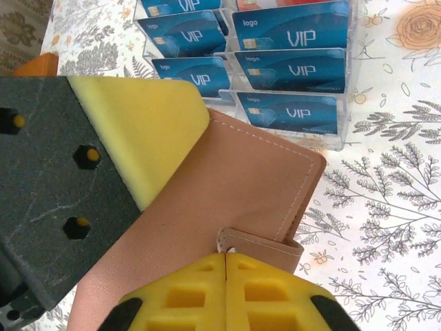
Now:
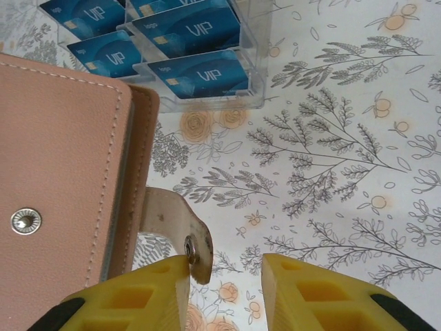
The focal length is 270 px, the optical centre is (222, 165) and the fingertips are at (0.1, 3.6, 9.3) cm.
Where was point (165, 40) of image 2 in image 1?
[258, 72]
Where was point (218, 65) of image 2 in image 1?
[311, 107]
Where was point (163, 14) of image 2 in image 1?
[272, 52]
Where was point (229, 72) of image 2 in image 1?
[320, 114]
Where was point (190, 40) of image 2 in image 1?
[285, 77]
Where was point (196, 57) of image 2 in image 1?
[292, 96]
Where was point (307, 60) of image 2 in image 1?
[395, 113]
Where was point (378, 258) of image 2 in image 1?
out of view
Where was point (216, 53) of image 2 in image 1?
[315, 97]
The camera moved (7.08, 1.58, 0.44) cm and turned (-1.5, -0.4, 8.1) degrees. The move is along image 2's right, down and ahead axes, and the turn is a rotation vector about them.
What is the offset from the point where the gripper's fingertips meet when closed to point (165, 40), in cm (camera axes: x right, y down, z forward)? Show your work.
In image 1: (258, 72)
Lens distortion: small
With the camera's turn undone = (258, 72) rotated by (1.5, 0.4, -8.1) degrees = (246, 60)
Disparity in x = 246 − 165 = 81 px
Pixels from centre = 246 − 222 = 24 px
Depth = (focal length × move right − pixels from centre × move ahead) / disparity = (270 × 7.08 − 24 × 0.44) / 81 = (1911.6 − 10.56) / 81 = 1901.04 / 81 = 23.5 cm
Right of the camera ≈ -5.1 cm
Down from the camera ≈ -11.0 cm
From the fingertips = (right, down, depth) − fingertips = (-5.1, -11.0, 23.5) − (0.1, 3.6, 9.3) = (-5.2, -14.6, 14.2) cm
Is that point where the fingertips would close? no
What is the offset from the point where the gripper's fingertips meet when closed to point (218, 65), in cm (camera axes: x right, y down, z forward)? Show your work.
In image 1: (311, 107)
Lens distortion: small
With the camera's turn undone = (311, 107) rotated by (1.5, 0.4, -8.1) degrees = (304, 87)
Disparity in x = 304 − 218 = 86 px
Pixels from centre = 304 − 222 = 82 px
Depth = (focal length × move right − pixels from centre × move ahead) / disparity = (270 × 7.08 − 82 × 0.44) / 86 = (1911.6 − 36.08) / 86 = 1875.52 / 86 = 21.8 cm
Right of the camera = (x − centre x) × depth / focal length = (218 − 222) × 21.8 / 270 = -0.3 cm
Down from the camera = (y − centre y) × depth / focal length = (65 − 165) × 21.8 / 270 = -8.1 cm
From the fingertips = (right, down, depth) − fingertips = (-0.3, -8.1, 21.8) − (0.1, 3.6, 9.3) = (-0.4, -11.7, 12.5) cm
Is that point where the fingertips would close? no
